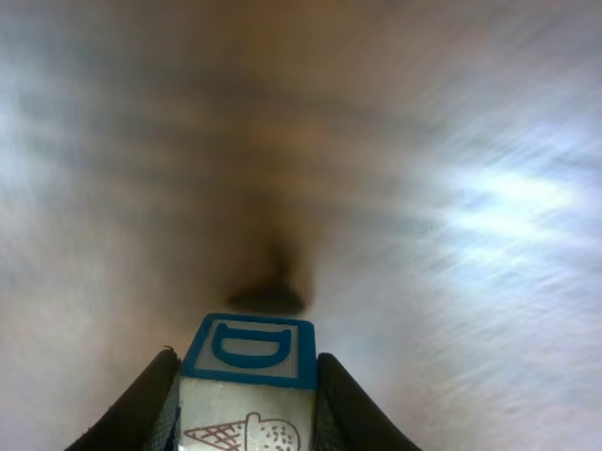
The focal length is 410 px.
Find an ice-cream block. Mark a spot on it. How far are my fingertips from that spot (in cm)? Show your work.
Where the fingertips would meet: pixel (243, 373), depth ≈ 9.5 cm
Ice-cream block: pixel (246, 383), depth ≈ 7.6 cm
Ahead = object depth − fingertip depth = 7.6 − 9.5 = -1.9 cm
Right of the fingertips ≈ 0.1 cm
Down from the fingertips ≈ -0.5 cm
Total distance = √(ahead² + right² + down²) = √((-1.9)² + 0.1² + (-0.5)²) = 2.0 cm
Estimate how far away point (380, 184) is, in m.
0.082
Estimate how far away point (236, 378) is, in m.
0.077
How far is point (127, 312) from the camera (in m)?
0.128
